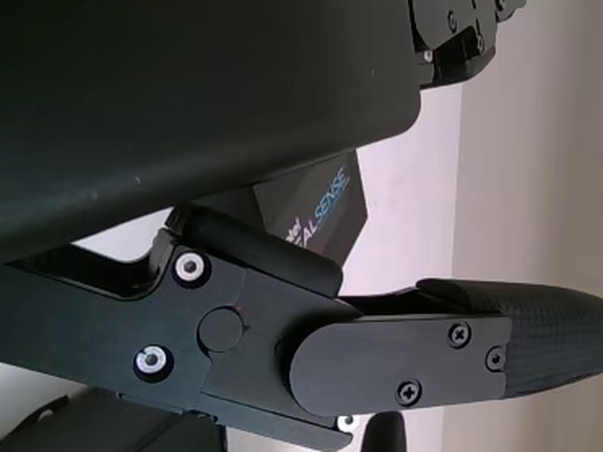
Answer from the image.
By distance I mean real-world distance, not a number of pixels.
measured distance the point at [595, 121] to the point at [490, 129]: 8.2 cm.
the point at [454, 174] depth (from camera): 52.6 cm.
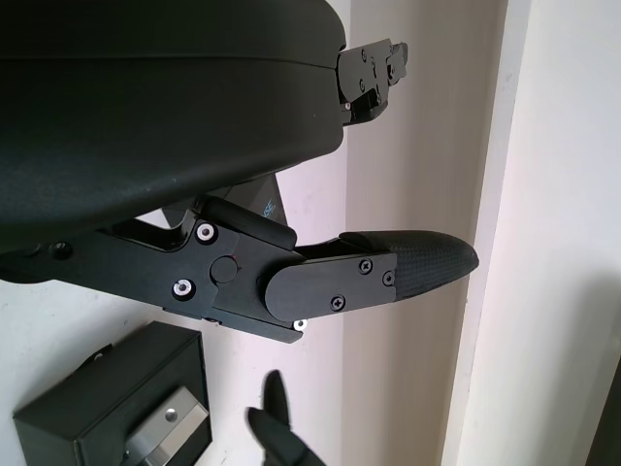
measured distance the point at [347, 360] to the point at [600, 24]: 56.6 cm.
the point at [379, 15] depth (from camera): 47.0 cm.
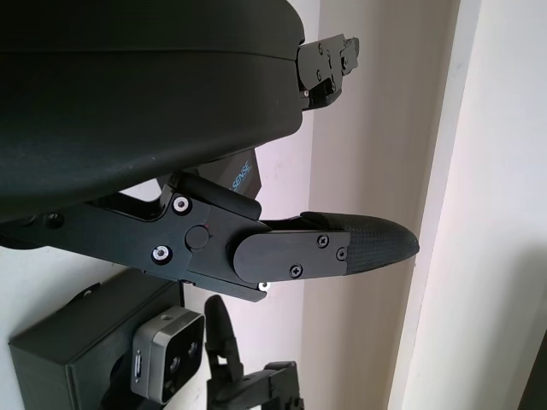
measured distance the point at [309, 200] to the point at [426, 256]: 20.0 cm.
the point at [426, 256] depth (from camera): 50.5 cm.
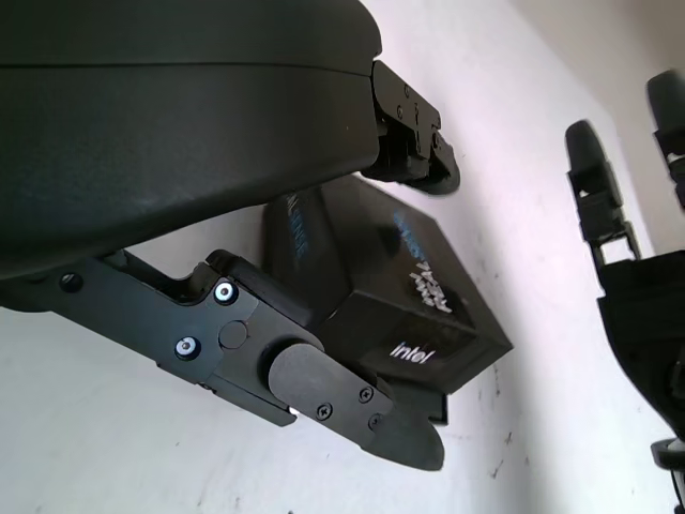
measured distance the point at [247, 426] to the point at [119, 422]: 4.7 cm.
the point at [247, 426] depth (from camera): 16.5 cm.
